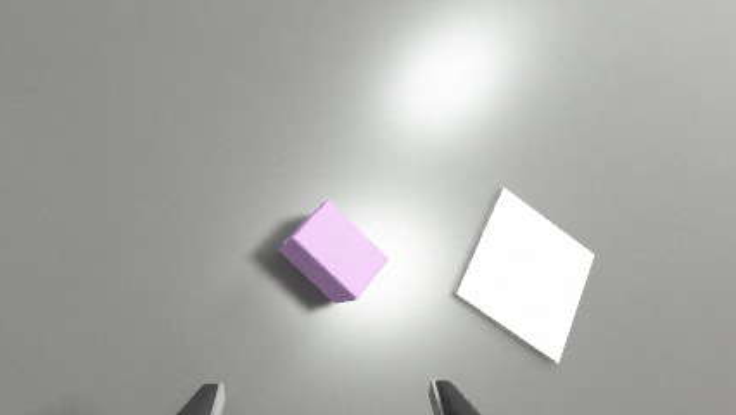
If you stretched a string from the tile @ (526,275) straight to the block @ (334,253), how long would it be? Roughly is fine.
About 14 centimeters apart.
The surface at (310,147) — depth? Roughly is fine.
26 centimeters from the camera.
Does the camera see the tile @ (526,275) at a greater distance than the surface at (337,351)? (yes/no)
yes
